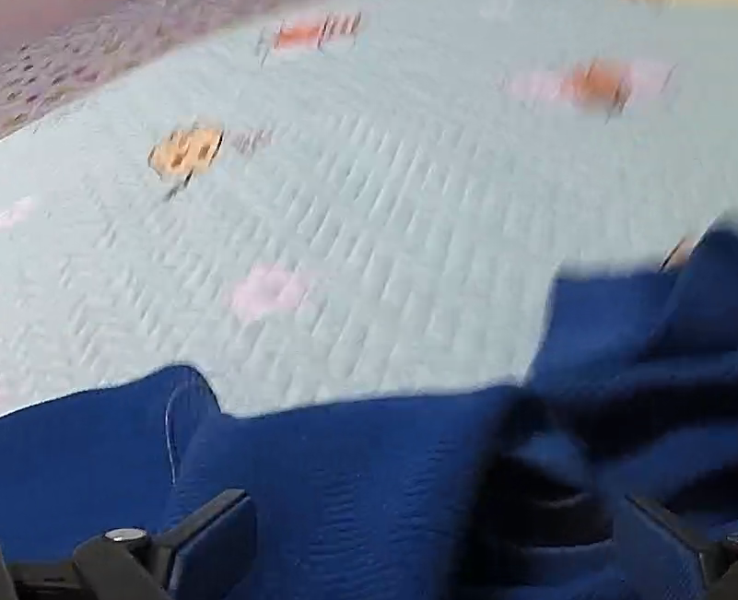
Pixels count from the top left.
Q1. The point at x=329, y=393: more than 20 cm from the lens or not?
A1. Yes.

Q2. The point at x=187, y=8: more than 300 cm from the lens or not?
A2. No.

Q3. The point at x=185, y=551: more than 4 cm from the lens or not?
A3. Yes.

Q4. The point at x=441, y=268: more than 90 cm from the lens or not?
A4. No.

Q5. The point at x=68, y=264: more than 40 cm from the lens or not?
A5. Yes.

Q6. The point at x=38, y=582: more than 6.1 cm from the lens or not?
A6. Yes.

